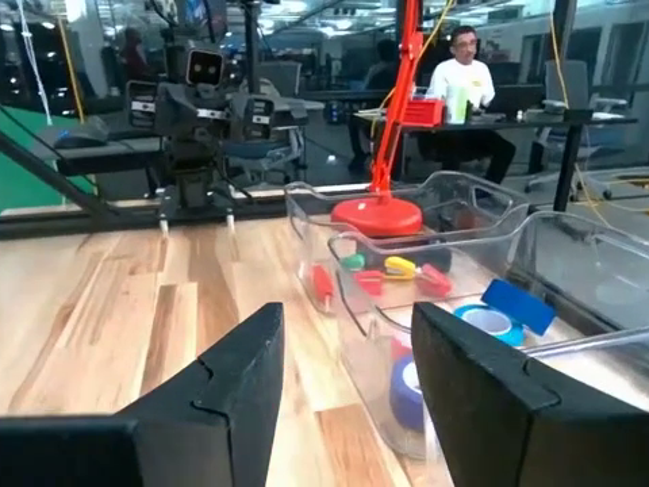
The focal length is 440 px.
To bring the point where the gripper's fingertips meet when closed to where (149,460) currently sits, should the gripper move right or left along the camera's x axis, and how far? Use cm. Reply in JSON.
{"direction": "left", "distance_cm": 2.2}

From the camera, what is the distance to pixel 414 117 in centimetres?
268.1

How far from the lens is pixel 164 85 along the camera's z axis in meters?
0.51

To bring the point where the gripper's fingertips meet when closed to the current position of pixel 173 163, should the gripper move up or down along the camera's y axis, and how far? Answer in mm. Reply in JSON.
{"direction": "up", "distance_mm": 147}

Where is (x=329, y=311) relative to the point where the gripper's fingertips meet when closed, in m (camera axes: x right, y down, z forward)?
(-0.002, 0.056, 0.367)

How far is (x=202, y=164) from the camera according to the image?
2.338 ft

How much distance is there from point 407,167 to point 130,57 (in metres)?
2.26

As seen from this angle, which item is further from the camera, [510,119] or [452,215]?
[510,119]

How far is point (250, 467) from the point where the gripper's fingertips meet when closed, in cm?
4.7

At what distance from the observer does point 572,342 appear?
0.902 ft

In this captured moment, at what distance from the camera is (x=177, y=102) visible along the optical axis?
0.50 metres

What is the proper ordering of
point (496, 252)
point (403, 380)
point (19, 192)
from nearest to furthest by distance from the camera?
point (403, 380) < point (496, 252) < point (19, 192)

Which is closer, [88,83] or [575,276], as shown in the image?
[575,276]

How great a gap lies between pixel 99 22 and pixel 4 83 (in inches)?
31.14

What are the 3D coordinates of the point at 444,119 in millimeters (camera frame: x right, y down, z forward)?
(776, -805, 2861)

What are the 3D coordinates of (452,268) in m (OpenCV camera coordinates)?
(0.149, 0.029, 0.517)

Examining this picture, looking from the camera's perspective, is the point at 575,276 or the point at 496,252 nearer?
the point at 575,276

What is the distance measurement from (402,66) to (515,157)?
327.8 centimetres

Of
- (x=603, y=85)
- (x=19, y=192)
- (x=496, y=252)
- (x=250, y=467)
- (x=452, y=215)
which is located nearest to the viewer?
(x=250, y=467)

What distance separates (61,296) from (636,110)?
483.7 cm

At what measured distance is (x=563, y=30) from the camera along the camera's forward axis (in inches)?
139.91

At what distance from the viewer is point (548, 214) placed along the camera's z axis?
0.45 m

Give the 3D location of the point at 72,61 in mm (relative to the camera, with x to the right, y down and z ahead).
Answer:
(-1820, -1312, 3070)

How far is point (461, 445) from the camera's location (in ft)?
0.26

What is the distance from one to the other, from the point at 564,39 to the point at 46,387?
4.26 m

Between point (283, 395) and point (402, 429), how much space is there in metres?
0.10

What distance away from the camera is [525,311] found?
400 millimetres
